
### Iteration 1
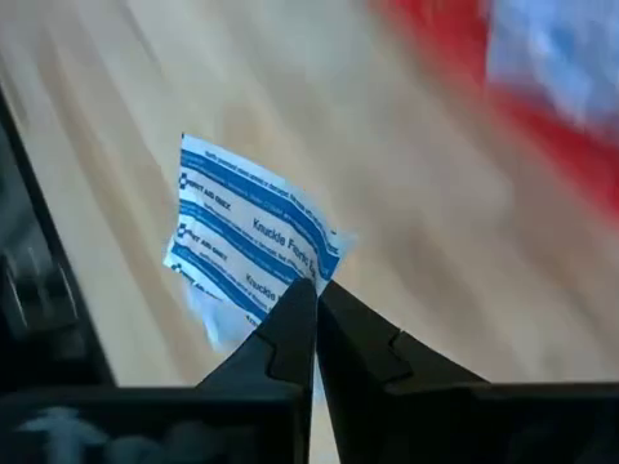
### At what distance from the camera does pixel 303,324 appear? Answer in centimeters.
approx. 8.0 cm

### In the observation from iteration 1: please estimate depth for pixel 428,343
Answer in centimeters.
approx. 22.0 cm


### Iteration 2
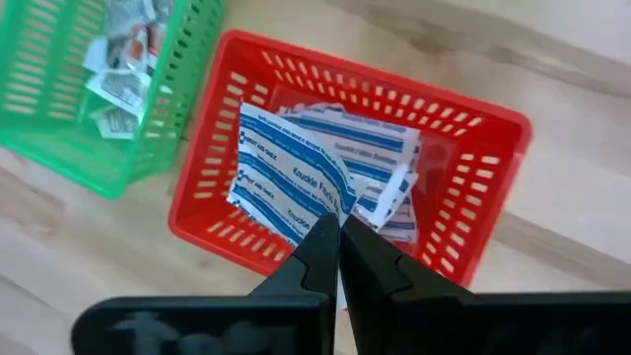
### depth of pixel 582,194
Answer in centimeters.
approx. 18.5 cm

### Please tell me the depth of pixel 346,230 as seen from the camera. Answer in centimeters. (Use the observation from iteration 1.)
approx. 24.1 cm

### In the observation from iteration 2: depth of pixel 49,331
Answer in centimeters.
approx. 27.0 cm

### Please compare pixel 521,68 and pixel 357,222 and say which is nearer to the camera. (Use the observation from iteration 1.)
pixel 521,68

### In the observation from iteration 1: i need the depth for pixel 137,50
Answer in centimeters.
approx. 32.7 cm

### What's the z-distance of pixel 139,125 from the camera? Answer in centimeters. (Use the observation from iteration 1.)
approx. 32.4 cm

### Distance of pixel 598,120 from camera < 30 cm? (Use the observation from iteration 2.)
yes

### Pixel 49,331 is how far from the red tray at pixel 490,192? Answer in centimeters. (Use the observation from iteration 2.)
approx. 35.2 cm

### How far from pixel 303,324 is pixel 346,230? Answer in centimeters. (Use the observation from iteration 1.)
approx. 16.3 cm

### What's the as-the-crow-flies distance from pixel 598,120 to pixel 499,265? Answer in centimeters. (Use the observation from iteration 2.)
approx. 10.1 cm

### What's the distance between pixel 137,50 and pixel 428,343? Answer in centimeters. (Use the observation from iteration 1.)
approx. 30.4 cm

